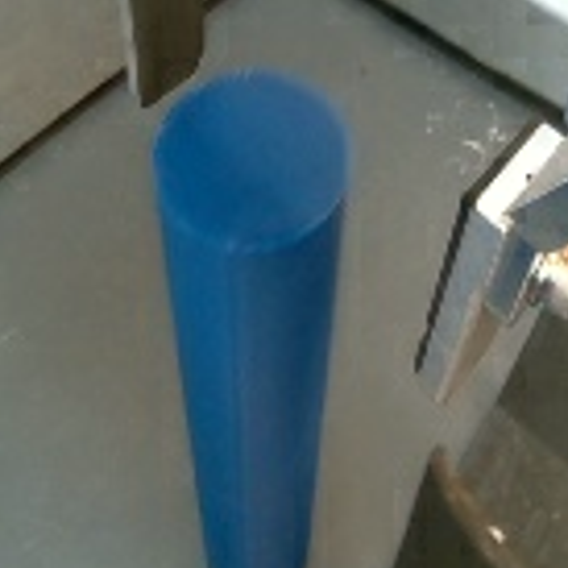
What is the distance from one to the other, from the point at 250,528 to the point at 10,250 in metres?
0.19

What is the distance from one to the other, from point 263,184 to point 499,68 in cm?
29.5

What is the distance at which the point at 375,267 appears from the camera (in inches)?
12.51

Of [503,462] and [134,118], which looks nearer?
[503,462]

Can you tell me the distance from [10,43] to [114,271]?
0.375 feet

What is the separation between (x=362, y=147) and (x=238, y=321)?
0.794ft

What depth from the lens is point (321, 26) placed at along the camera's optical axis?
1.354 ft

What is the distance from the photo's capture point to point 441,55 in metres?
0.40

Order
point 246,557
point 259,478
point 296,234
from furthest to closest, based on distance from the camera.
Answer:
point 246,557
point 259,478
point 296,234

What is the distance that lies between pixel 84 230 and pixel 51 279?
0.090ft

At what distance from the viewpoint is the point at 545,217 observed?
0.366 feet

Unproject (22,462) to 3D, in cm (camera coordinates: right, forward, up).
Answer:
(-10.8, 26.1, -5.6)

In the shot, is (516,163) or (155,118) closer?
(516,163)

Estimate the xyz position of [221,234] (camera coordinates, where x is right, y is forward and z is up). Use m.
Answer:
(-0.012, 0.121, 0.007)

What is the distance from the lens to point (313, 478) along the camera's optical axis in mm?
196

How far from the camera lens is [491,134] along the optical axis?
36.6cm

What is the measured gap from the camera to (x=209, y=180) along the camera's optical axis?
0.13 meters

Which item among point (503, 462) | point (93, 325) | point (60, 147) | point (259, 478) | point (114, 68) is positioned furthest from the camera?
point (114, 68)

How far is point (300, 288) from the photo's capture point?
0.13m

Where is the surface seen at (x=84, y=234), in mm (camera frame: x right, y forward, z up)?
(-100, 324, 19)

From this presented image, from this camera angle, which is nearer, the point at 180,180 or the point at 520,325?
the point at 180,180

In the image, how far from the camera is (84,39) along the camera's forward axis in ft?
1.20

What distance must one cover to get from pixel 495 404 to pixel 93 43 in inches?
10.24
